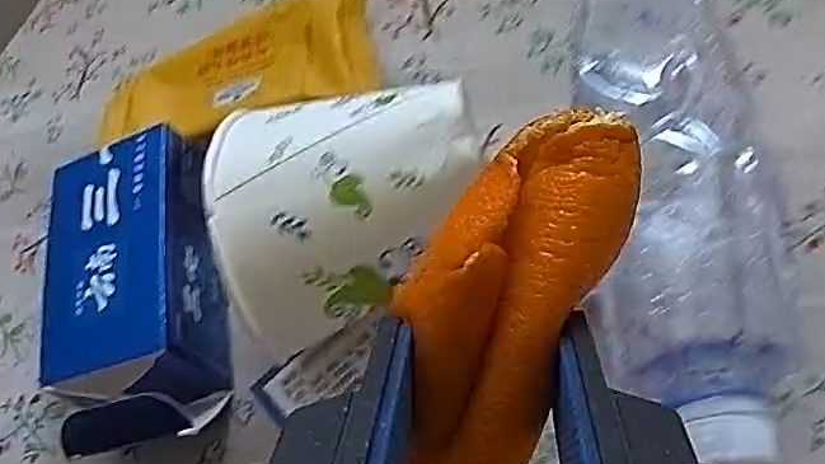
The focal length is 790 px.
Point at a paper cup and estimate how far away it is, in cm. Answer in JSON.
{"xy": [324, 196], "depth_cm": 21.7}
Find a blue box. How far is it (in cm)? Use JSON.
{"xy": [134, 317], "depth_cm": 23.9}
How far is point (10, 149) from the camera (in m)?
0.366
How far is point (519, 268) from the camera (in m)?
0.112
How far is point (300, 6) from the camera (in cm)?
35.0
